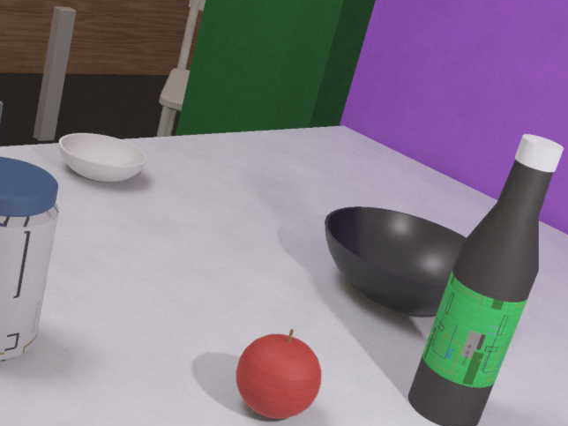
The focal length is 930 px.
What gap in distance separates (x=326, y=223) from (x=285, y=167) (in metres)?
0.321

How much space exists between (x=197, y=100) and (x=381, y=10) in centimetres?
91.1

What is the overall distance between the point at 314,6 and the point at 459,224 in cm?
94.3

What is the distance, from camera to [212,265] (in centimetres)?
88.7

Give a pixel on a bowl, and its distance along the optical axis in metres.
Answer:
(393, 253), 0.988 metres

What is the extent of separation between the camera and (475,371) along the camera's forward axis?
705 millimetres

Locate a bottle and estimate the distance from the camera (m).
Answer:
(485, 295), 0.683 m

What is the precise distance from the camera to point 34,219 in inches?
24.23

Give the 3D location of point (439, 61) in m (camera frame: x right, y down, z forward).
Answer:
(0.230, -0.224, 1.371)

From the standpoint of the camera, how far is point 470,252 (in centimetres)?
68.8

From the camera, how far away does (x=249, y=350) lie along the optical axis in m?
0.664

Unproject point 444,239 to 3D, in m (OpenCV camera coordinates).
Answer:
(0.170, 0.028, 0.987)

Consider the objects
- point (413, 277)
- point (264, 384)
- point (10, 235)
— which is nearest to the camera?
point (10, 235)

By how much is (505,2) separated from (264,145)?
1.283ft

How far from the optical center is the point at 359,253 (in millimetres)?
970

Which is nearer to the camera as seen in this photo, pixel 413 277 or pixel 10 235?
pixel 10 235

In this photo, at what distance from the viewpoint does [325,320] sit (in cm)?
84.0

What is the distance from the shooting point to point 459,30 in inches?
52.93
